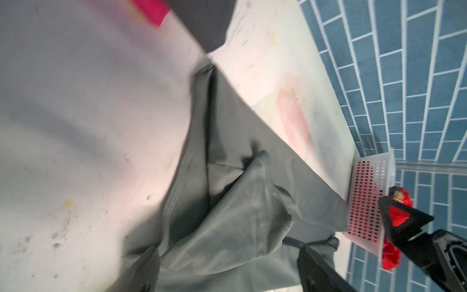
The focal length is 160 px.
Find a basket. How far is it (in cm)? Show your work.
Position in the image: (373, 173)
Edges: (362, 247), (377, 154)
Apparent span = √((377 - 362)² + (247 - 154)²) = 94 px
True span ≈ 30.4 cm
Depth = focal length · true span / apparent span = 160 · 30.4 / 94 = 51.7 cm
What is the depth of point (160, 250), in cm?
15.6
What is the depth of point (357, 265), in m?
0.701
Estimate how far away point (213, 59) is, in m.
0.185
